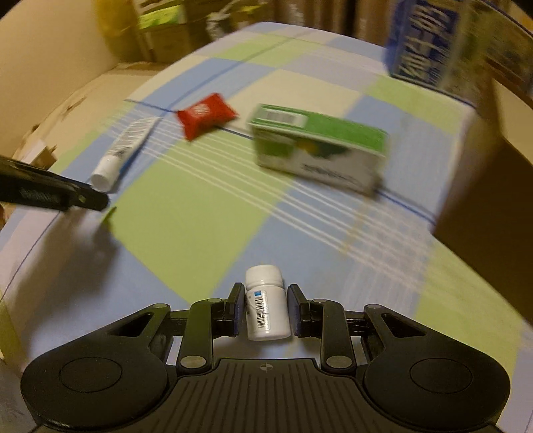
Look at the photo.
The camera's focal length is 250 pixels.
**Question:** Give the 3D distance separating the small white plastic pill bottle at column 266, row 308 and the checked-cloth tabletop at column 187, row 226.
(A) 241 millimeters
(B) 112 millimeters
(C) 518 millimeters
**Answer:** B

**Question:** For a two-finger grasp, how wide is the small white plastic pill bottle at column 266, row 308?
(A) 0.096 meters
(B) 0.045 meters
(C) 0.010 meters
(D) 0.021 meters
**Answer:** D

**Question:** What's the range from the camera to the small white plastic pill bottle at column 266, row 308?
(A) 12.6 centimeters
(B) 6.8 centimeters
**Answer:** A

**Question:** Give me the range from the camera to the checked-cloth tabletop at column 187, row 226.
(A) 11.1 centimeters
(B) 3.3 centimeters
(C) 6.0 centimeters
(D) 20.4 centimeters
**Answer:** D

